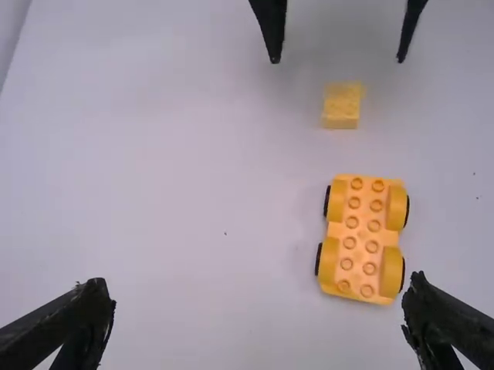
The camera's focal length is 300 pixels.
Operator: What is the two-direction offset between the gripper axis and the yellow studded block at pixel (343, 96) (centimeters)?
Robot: Go 8.1 cm to the right and 2.7 cm up.
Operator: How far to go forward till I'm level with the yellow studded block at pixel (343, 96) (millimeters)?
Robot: 210 mm more.
